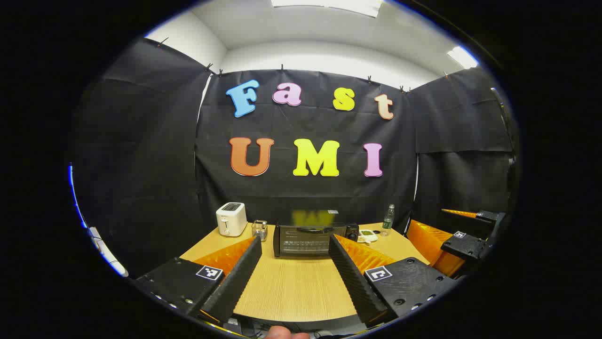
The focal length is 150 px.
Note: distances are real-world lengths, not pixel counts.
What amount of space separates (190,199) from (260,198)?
48.6 cm

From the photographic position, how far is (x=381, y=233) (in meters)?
0.672

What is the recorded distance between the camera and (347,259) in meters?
0.092

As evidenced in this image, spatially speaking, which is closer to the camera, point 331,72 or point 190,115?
point 190,115

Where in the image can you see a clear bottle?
[387,220]

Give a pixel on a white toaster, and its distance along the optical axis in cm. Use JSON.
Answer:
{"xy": [232, 219], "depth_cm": 63.3}

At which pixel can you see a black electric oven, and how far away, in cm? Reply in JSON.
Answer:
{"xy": [310, 239], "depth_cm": 50.1}

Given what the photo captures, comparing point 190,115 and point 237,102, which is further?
point 237,102

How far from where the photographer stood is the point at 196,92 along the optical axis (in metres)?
0.718

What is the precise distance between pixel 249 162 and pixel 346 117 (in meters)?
0.779

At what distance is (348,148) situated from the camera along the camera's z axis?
1015 mm

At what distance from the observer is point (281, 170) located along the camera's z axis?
97.4cm

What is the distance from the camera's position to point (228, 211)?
0.648 m

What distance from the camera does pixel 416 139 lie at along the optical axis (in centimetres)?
93.0

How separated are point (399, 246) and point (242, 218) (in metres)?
0.825

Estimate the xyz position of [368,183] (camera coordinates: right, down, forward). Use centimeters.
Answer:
(49.7, 7.9, 99.9)

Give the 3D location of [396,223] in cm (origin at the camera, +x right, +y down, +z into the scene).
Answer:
(77.3, 45.6, 96.2)

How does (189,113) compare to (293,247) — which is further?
(189,113)

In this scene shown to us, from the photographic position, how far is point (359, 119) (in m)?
1.002

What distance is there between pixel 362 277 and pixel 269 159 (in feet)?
3.119

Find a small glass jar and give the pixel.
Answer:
[259,230]
